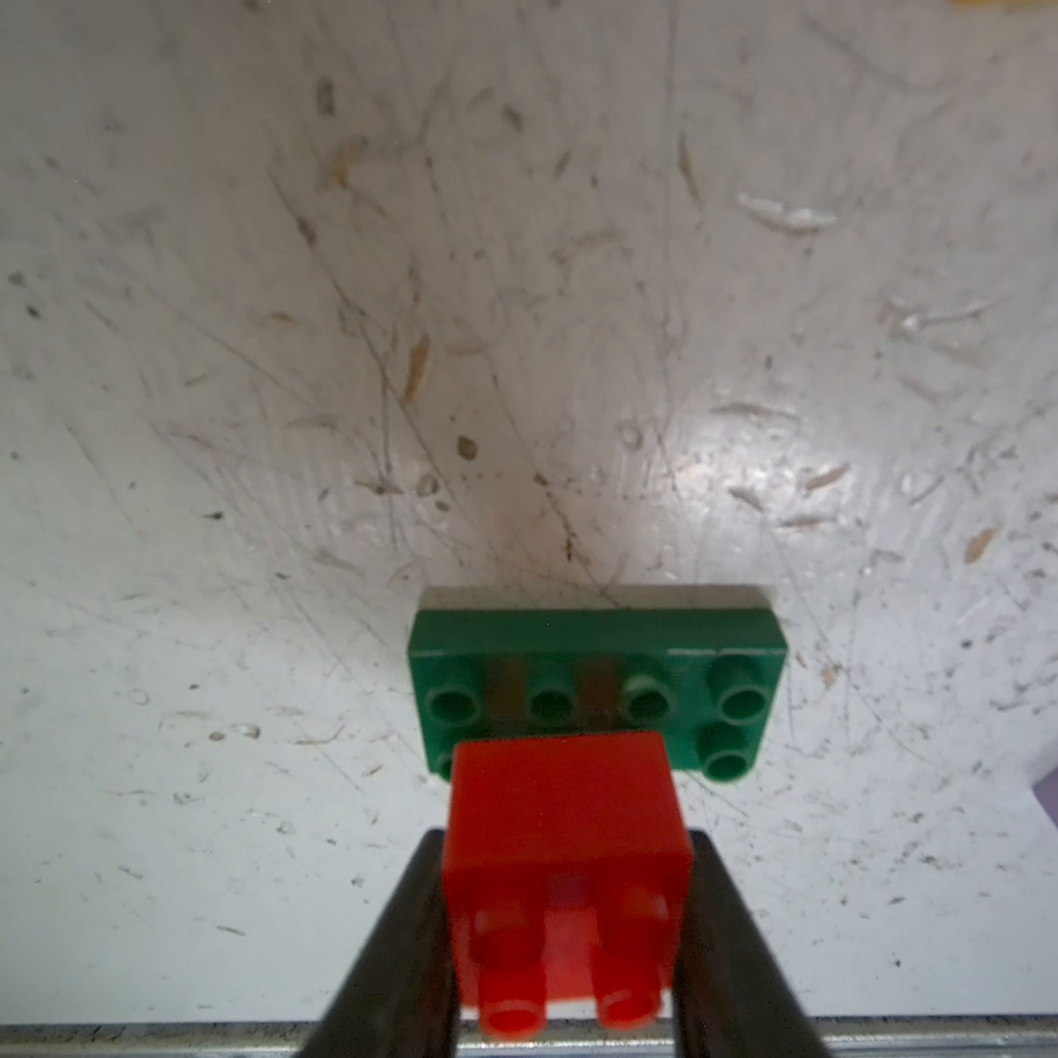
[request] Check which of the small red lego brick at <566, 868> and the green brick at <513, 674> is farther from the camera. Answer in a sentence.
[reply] The more distant is the green brick.
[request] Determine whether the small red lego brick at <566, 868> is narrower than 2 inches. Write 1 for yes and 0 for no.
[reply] 1
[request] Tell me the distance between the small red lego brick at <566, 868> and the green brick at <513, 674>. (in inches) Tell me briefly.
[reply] Estimated: 1.2 inches.
